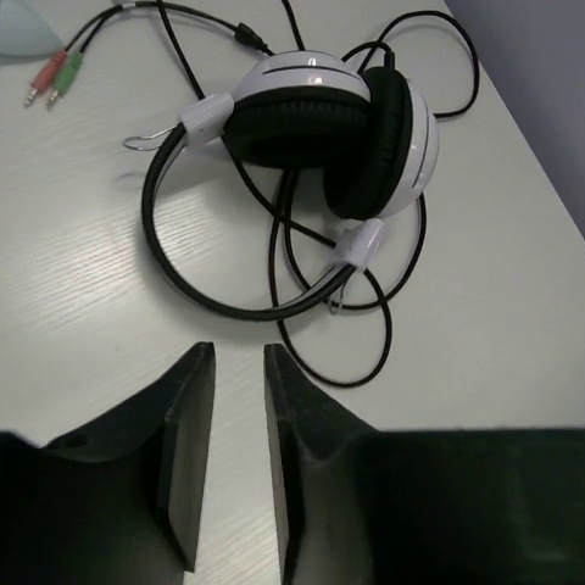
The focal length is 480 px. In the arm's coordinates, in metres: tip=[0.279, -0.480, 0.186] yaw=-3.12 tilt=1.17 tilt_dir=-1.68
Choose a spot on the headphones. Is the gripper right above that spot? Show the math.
Headphones: pixel (333, 122)
Spot straight below the gripper: (170, 390)
Error right in the image ~ 0.078 m
Error up in the image ~ 0.153 m
Image right, in the arm's axes = (cos(yaw), sin(yaw)) = (cos(-3.12), sin(-3.12)) = (-1.000, -0.022)
Image up, in the arm's axes = (-sin(yaw), cos(yaw)) = (0.022, -1.000)
Move = error right * image right + error up * image up = 0.078 * (-1.000, -0.022) + 0.153 * (0.022, -1.000) = (-0.075, -0.155) m
Target = tip + move = (0.279, -0.480) + (-0.075, -0.155) = (0.204, -0.635) m
Length of the move = sqrt((-0.075)**2 + (-0.155)**2) = 0.172 m
Lined up (within 0.02 m)? 0.172 >= 0.02, so no
